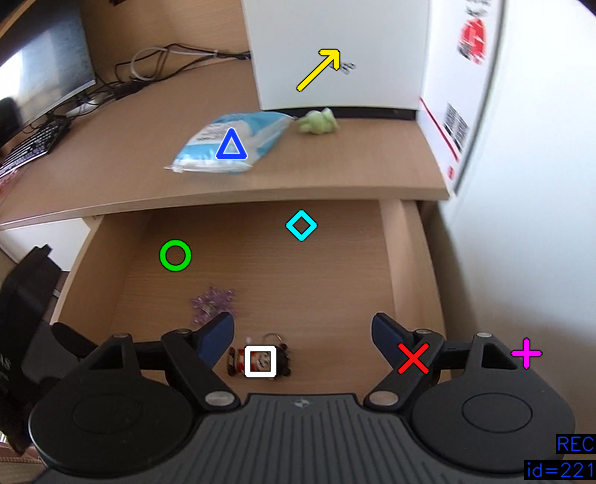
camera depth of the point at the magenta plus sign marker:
151 mm
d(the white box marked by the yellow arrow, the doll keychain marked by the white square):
344 mm
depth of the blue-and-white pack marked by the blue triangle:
246 mm
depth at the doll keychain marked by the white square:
282 mm
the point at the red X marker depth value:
75 mm
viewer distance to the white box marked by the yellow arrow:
248 mm
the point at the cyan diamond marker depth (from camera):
387 mm
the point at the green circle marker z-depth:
377 mm
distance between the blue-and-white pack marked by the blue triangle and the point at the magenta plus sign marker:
307 mm
